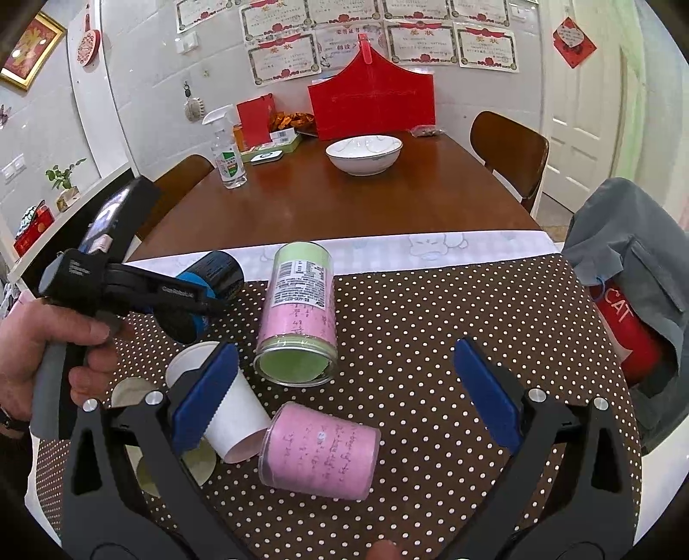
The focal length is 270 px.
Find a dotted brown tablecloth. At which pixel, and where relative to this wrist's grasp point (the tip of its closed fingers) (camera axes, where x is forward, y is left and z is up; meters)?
[430,323], offset (0.126, -0.085, -0.022)

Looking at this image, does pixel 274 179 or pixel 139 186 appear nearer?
pixel 139 186

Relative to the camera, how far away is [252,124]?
0.861 meters

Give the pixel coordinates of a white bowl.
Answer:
(364,153)

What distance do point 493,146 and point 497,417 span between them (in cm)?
87.7

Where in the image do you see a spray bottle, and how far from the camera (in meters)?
(226, 150), 0.578 meters

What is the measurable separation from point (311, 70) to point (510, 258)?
0.988m

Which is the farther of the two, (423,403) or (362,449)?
(423,403)

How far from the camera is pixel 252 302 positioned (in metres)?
0.314

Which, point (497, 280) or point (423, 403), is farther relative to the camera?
point (497, 280)

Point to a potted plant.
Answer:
[64, 183]

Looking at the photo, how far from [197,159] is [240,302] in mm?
828

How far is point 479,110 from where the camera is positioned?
882 millimetres

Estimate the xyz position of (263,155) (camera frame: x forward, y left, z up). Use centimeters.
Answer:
(77.7, 26.4, 35.5)

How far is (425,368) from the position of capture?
0.716 feet

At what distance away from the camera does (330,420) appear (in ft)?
0.499

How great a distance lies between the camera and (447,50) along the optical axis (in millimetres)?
729

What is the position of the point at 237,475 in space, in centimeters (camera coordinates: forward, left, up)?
(16.0, 9.3, -18.0)

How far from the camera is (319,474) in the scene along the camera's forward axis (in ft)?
0.400

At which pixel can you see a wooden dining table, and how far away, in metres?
(344, 202), 0.468 metres

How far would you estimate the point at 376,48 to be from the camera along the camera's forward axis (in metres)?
0.760

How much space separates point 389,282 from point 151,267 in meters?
0.443
